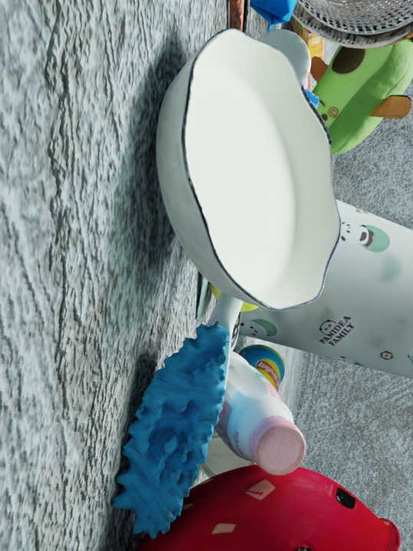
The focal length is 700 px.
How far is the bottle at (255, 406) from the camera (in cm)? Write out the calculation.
Edge pixels: (228, 362), (304, 457)
Actual size ≈ 10.5 cm
Size in the image = √((304 − 228)² + (457 − 362)²) = 122 px
Distance from the camera = focal length × actual size ÷ size in the image = 700 × 10.5 ÷ 122 = 60.2 cm
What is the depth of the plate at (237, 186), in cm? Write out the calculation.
Edge pixels: (231, 30), (265, 307)
Actual size ≈ 20.8 cm
Size in the image = √((265 − 231)² + (307 − 30)²) = 279 px
Distance from the camera = focal length × actual size ÷ size in the image = 700 × 20.8 ÷ 279 = 52.2 cm
